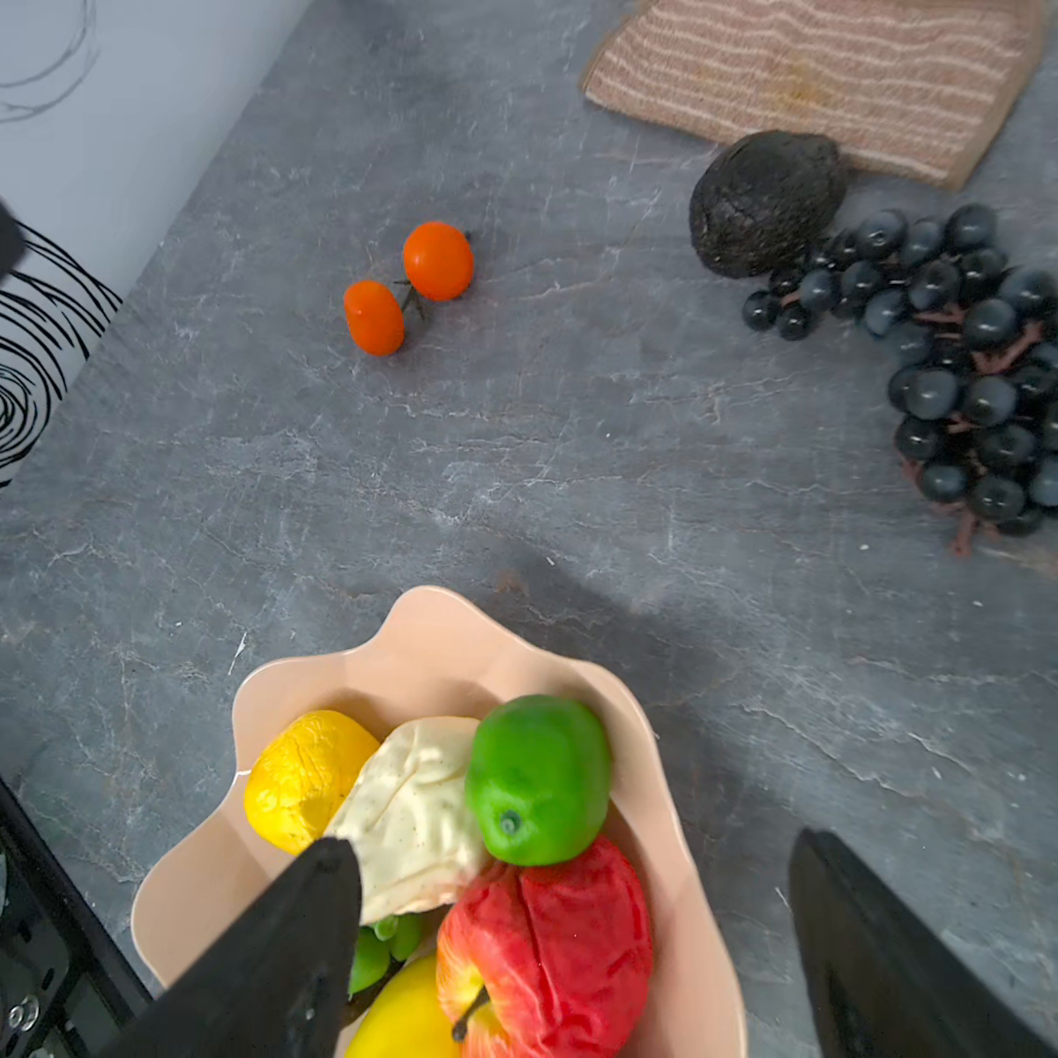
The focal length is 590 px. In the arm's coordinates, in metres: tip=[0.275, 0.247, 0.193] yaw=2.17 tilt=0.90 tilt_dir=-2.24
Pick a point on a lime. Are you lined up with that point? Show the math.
Lime: pixel (536, 778)
Where the gripper would land if it went straight down: (711, 807)
Gap right in the image ≈ -0.041 m
Gap up in the image ≈ 0.011 m
Image right, in the arm's axes = (cos(yaw), sin(yaw)) = (cos(2.17), sin(2.17)) = (-0.564, 0.826)
Image up, in the arm's axes = (-sin(yaw), cos(yaw)) = (-0.826, -0.564)
Move = gap right × image right + gap up × image up = -0.041 × (-0.564, 0.826) + 0.011 × (-0.826, -0.564) = (0.014, -0.040) m
New position = tip + move = (0.275, 0.247) + (0.014, -0.040) = (0.289, 0.207) m
Length of the move = √(0.014² + (-0.040)²) = 0.042 m
Lined up (within 0.02 m)? 0.042 ≥ 0.02, so no
